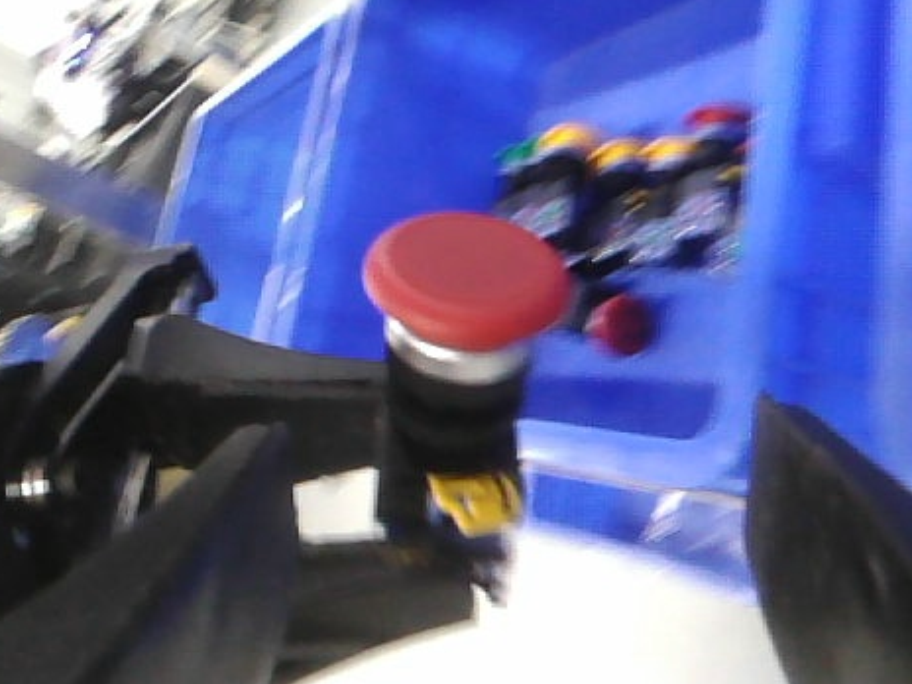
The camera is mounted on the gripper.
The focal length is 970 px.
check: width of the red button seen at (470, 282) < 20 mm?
no
